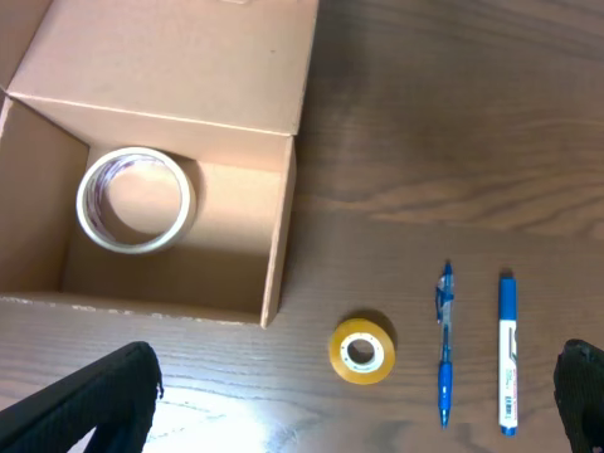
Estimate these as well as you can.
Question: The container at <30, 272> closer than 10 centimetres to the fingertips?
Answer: no

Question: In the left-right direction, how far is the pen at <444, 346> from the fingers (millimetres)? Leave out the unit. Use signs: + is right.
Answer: 82

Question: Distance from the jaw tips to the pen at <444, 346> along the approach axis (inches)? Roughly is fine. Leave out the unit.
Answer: 9

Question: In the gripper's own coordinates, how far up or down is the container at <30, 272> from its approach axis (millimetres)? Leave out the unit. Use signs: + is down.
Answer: 92

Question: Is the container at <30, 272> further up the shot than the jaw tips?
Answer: yes

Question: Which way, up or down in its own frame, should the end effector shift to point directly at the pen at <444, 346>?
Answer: down

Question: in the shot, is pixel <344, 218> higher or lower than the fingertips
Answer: higher

